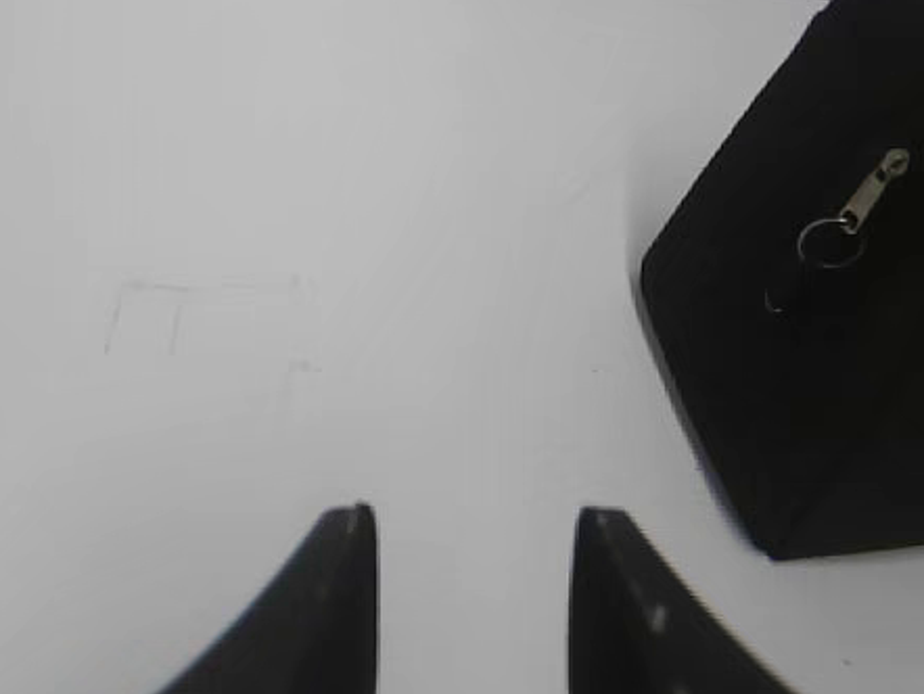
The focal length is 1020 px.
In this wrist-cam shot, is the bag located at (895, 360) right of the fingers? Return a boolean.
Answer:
true
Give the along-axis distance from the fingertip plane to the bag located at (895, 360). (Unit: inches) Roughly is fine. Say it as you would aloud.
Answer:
nine inches
